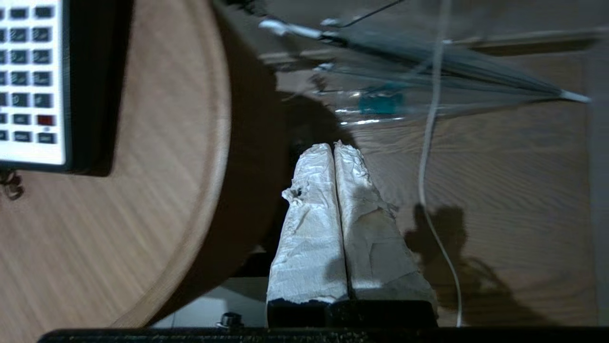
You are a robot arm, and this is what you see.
> What's the distance from my viewpoint to the point at (32, 90) in millimeters?
218
> Tell me the distance from the viewpoint to the point at (318, 104). Give it in millimeters.
830
> From the camera's point of view, which is nearer: the folded umbrella located at (425, 65) or the point at (134, 313)?
point at (134, 313)
